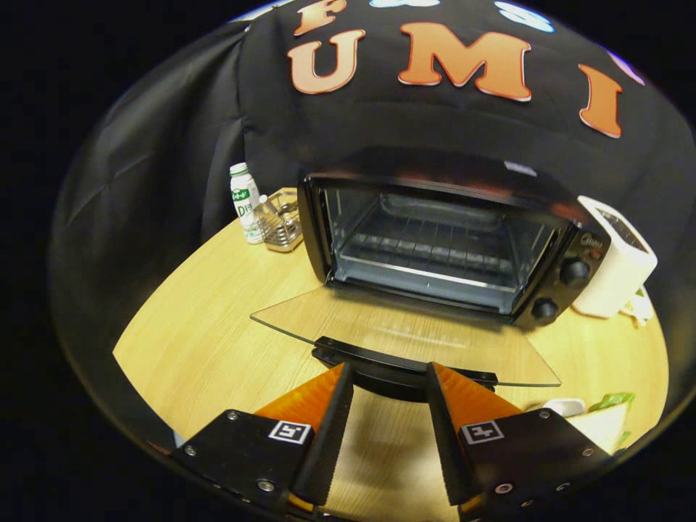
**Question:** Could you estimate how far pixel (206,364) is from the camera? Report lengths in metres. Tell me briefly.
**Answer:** About 0.265 m.

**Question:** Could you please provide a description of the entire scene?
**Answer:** A black countertop oven stands open on a light wooden table, with a white bottle and a small tray to its left and a white toaster to its right. Dark fabric hangs behind the table, with large orange letters attached to it. The black and orange fingers of a gripper extend into the view from the bottom.

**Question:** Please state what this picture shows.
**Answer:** The picture shows a black toaster oven with its glass door open on a light wooden table, with two gripper fingers in front of it.

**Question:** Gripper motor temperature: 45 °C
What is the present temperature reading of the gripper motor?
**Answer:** 45 °C

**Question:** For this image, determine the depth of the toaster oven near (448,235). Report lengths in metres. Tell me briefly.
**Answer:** 0.354 m or so.

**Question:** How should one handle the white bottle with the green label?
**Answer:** It should be held gently around its middle and kept upright so that it neither tips over nor is crushed.

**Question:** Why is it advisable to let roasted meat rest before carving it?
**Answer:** Resting allows the juices to redistribute, so that less liquid is lost when the meat is cut.

